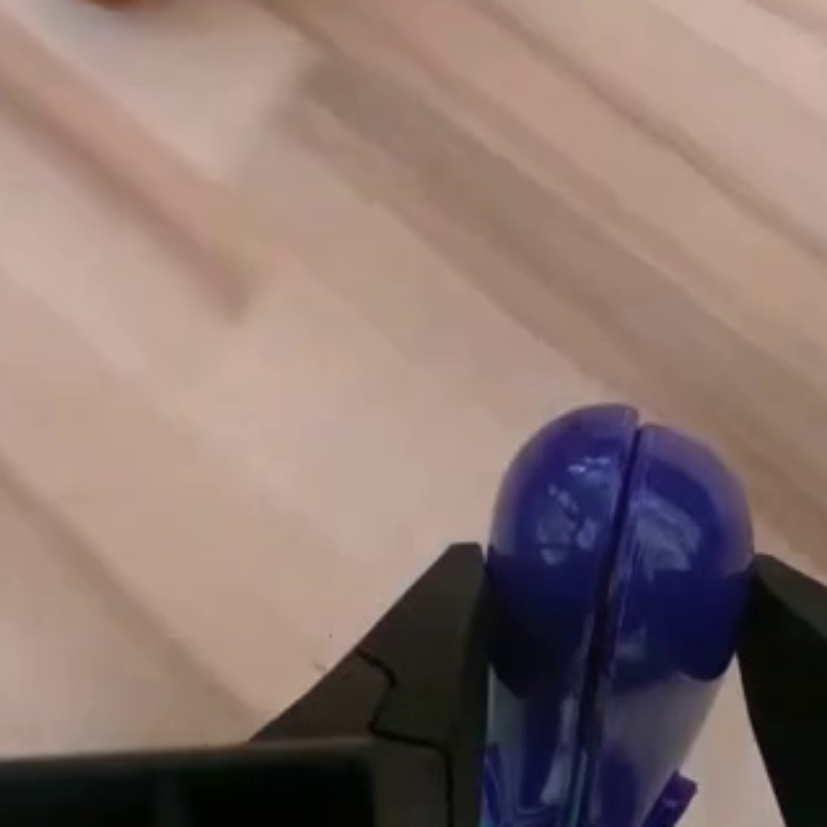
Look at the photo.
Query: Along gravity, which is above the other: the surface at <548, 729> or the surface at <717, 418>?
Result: the surface at <548, 729>
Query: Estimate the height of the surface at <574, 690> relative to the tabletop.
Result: 92 mm
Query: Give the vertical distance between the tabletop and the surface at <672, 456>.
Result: 92 mm
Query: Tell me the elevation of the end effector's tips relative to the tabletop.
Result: 71 mm
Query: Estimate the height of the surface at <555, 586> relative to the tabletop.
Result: 95 mm
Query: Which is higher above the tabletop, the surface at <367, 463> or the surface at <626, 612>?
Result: the surface at <626, 612>
